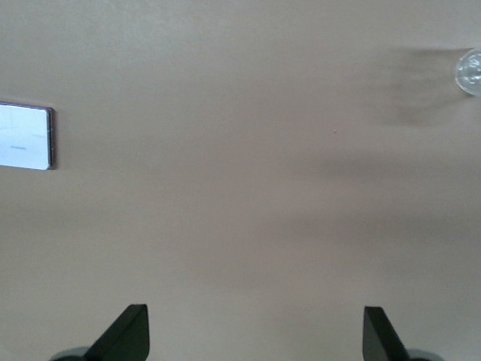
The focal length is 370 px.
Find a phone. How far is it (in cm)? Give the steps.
Pixel: (21, 135)
Edges: (20, 104), (20, 167)
Apparent span = 167 − 104 = 63 px
True span ≈ 8.6 cm
Depth = focal length × true span / apparent span = 370 × 8.6 / 63 = 50.5 cm
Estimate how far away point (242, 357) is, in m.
0.626
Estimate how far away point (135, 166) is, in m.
0.522
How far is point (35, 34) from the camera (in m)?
0.467
